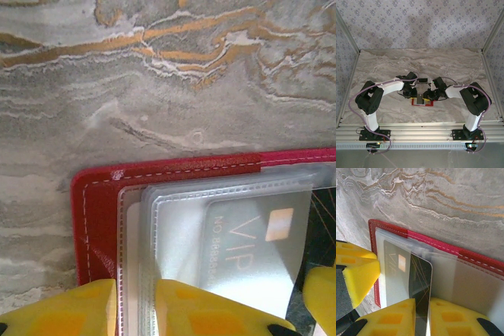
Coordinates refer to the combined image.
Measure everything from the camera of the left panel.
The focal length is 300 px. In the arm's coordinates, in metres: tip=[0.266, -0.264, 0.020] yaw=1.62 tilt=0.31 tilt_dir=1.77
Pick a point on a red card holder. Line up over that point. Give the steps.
Red card holder: pixel (94, 228)
Where the gripper would land: (134, 290)
Gap right in the picture: about -0.010 m
Gap up in the picture: about 0.024 m
Picture right, in the arm's axes = (cos(yaw), sin(yaw)) = (cos(1.62), sin(1.62)) = (-0.049, 0.999)
Picture up, in the arm's axes = (-sin(yaw), cos(yaw)) = (-0.999, -0.049)
Move = gap right * picture right + gap up * picture up = -0.010 * (-0.049, 0.999) + 0.024 * (-0.999, -0.049) = (-0.023, -0.011) m
New position = tip + move = (0.266, -0.264) + (-0.023, -0.011) = (0.243, -0.275) m
Distance to move = sqrt((-0.023)^2 + (-0.011)^2) = 0.025 m
Lined up before moving (within 0.02 m)? 0.025 >= 0.02, so no
